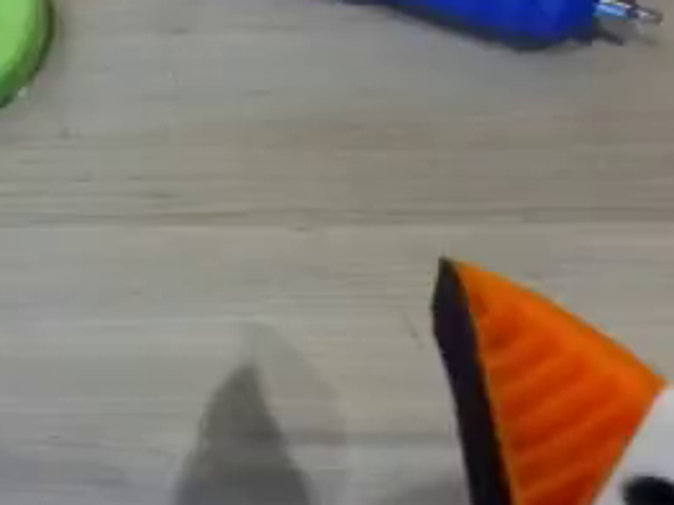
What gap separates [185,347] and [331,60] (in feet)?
0.460

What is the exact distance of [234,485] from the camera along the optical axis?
371mm

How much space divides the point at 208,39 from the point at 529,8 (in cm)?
13.8

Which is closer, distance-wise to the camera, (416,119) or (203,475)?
(203,475)

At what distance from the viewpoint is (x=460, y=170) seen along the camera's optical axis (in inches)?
15.66

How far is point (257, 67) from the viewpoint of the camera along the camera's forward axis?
0.415 metres

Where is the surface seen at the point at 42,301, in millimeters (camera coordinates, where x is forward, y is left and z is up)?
(394, 128, -21)

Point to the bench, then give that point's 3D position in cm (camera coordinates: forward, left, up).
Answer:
[183,185], at (40.3, 6.7, 2.9)

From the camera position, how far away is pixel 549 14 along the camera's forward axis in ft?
1.234

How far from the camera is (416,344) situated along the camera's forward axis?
381 mm

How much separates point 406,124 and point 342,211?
46 mm

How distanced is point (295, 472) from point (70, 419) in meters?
0.096

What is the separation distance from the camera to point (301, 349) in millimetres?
383

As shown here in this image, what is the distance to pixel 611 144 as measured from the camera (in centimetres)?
39.7

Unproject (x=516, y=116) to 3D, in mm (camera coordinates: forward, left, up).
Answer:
(402, -72, 56)

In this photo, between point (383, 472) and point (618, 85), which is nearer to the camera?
point (383, 472)

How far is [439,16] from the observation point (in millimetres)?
415
